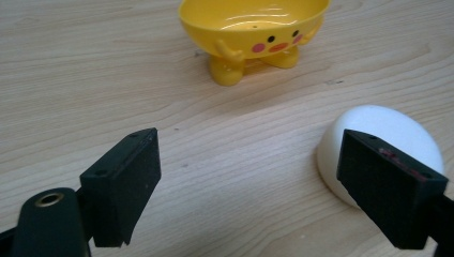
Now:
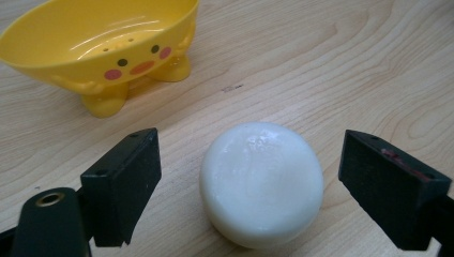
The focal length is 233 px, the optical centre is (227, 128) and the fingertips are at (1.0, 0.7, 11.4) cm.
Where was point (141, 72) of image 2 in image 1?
[275, 51]
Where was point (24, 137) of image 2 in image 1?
[163, 89]
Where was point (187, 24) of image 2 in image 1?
[318, 19]
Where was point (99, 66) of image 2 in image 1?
[254, 38]
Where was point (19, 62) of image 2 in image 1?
[191, 20]
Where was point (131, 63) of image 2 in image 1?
[275, 41]
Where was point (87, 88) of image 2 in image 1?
[235, 55]
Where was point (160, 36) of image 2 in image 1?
[303, 23]
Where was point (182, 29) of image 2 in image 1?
[316, 22]
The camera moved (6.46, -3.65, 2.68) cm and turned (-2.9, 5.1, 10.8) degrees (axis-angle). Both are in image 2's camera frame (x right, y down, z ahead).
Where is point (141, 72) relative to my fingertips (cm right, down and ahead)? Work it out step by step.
In image 1: (275, 51)
Lens distortion: small
Corrected for the turn = (275, 51) rotated by (2.9, -5.1, -10.8) degrees = (238, 33)
Shift in x = 238 - 141 = 97 px
Pixels from centre = 238 - 227 = 11 px
Depth = (focal length * move right - pixels from centre * move ahead) / shift = (233 * 6.46 - 11 * 2.68) / 97 = (1505.18 - 29.48) / 97 = 1475.7 / 97 = 15.2 cm
Right of the camera = (x - centre x) * depth / focal length = (141 - 227) * 15.2 / 233 = -5.6 cm
Down from the camera = (y - centre y) * depth / focal length = (72 - 128) * 15.2 / 233 = -3.7 cm
From the fingertips = (right, down, depth) - fingertips = (-5.6, -3.7, 15.2) - (1.0, 0.7, 11.4) = (-6.6, -4.4, 3.8) cm
Would the fingertips close on that exact spot? no
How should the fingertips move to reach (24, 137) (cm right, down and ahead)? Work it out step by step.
In image 1: (163, 89)
Lens distortion: small
Corrected for the turn = (163, 89) rotated by (2.9, -5.1, -10.8) degrees = (132, 91)
Shift in x = 132 - 24 = 108 px
Pixels from centre = 132 - 227 = -95 px
Depth = (focal length * move right - pixels from centre * move ahead) / shift = (233 * 6.46 - (-95) * 2.68) / 108 = (1505.18 - (-254.6)) / 108 = 1759.78 / 108 = 16.3 cm
Right of the camera ≈ -14.4 cm
Down from the camera ≈ 0.6 cm
From the fingertips = (right, down, depth) - fingertips = (-14.4, 0.6, 16.3) - (1.0, 0.7, 11.4) = (-15.4, -0.1, 4.9) cm
Would the fingertips close on that exact spot? no
